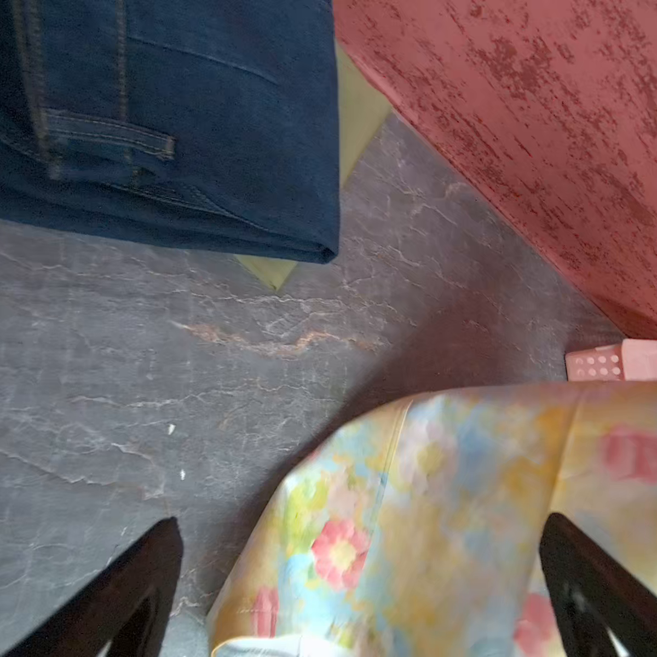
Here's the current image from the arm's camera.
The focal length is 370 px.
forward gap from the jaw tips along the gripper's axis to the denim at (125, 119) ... 17.3 cm
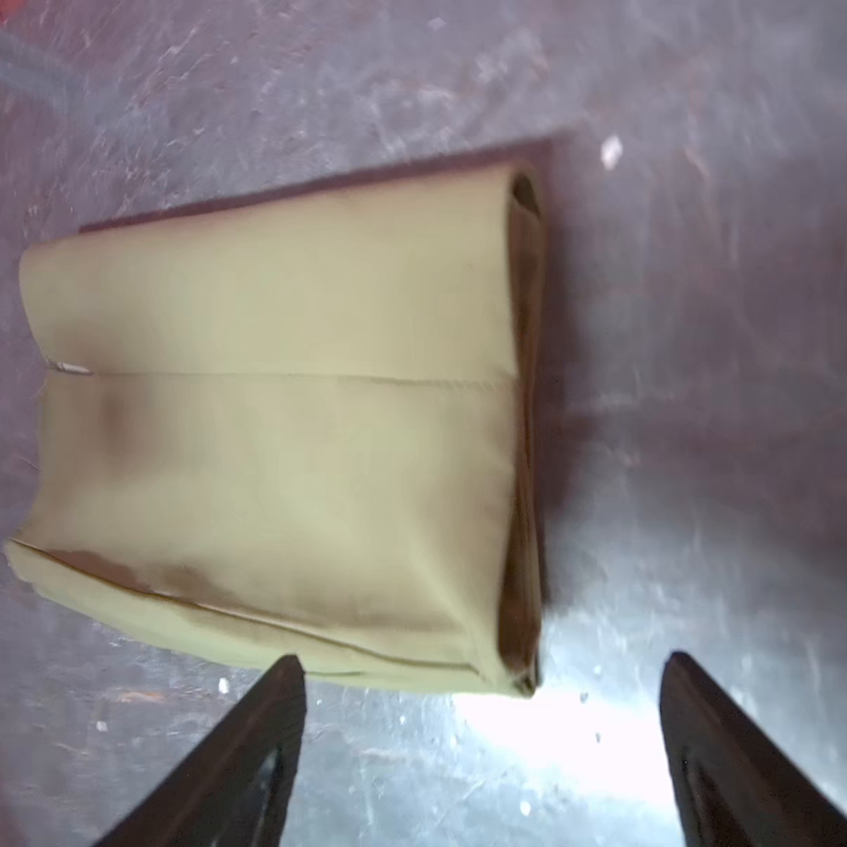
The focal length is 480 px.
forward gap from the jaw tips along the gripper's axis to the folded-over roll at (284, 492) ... 9.3 cm
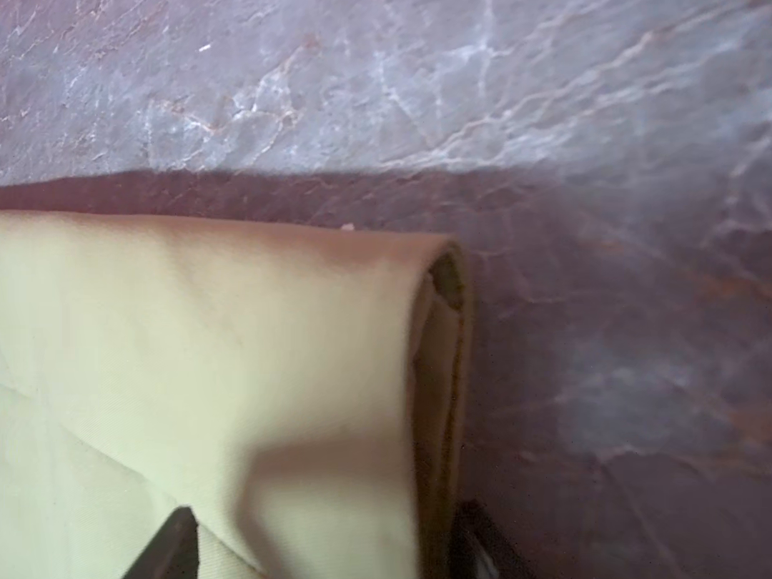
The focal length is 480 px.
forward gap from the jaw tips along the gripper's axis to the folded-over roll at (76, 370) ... 7.0 cm
